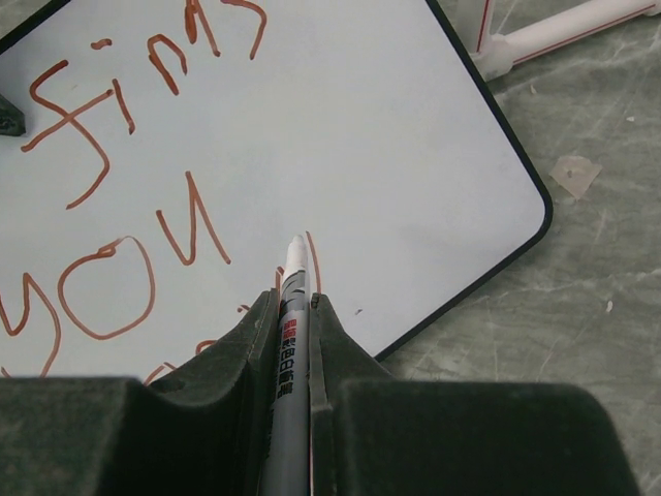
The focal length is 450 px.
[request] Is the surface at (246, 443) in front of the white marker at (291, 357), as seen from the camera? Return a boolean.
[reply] true
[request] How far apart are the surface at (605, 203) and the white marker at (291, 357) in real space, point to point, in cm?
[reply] approx 32.8 cm
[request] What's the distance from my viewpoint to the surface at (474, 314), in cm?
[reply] Looks like 34.3 cm.
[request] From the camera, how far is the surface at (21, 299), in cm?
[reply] I'd say 26.9 cm.
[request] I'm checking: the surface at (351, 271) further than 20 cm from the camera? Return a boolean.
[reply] true
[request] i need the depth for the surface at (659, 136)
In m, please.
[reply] About 0.354 m from the camera.
